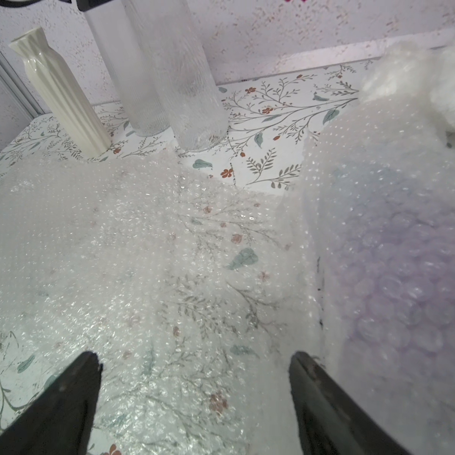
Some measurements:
Checking: how far is the vase seen at (x=51, y=78) from my camera right now in cm? Round it. Use a full sentence. The vase seen at (x=51, y=78) sits 38 cm from the camera.
need width of the vase seen at (x=51, y=78)
(Unit: cm) Round it. Use a full sentence. A gripper closing on the vase seen at (x=51, y=78) needs an opening of about 6 cm.
What is the distance between the camera and the bubble wrap sheet seen at (x=127, y=259) in cm? Round it. Use a full sentence. From where the picture was taken, the bubble wrap sheet seen at (x=127, y=259) is about 30 cm away.
